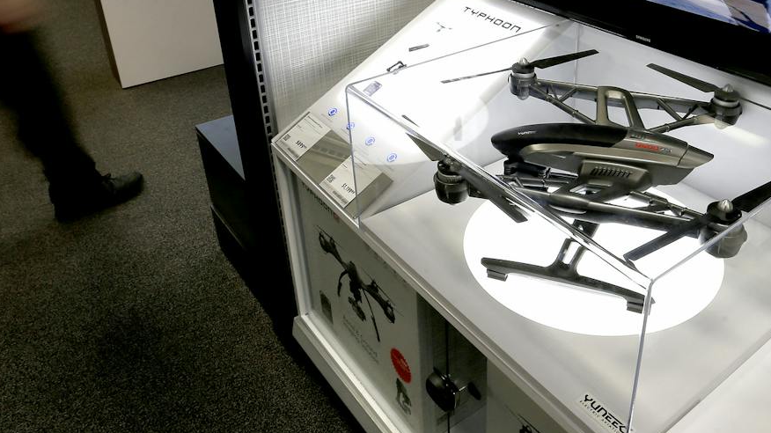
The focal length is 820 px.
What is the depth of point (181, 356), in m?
1.927
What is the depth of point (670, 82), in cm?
132.0
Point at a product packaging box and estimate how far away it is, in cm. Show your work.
Pixel: (385, 323)
Edges: (301, 198), (456, 418)
Apparent size = sqrt((456 - 301)^2 + (418 - 198)^2) = 269 px
True size ≈ 47.4 cm
Distance from the camera = focal length * true size / apparent size = 820 * 47.4 / 269 = 144.5 cm
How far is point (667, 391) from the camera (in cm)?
93.8
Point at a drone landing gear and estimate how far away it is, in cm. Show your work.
Pixel: (565, 272)
Edges: (485, 257), (644, 296)
Apparent size = sqrt((644 - 485)^2 + (296 - 257)^2) = 164 px
True size ≈ 20.3 cm
Distance from the camera = focal length * true size / apparent size = 820 * 20.3 / 164 = 101.5 cm
